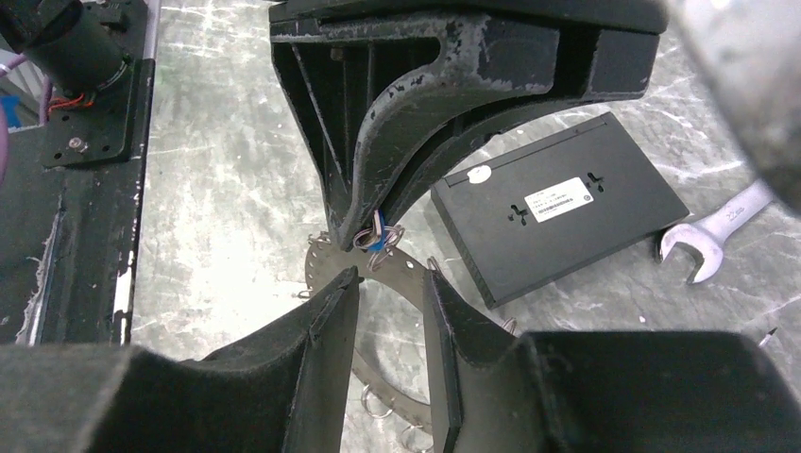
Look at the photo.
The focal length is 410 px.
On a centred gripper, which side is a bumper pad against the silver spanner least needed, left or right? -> left
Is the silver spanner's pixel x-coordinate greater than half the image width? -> yes
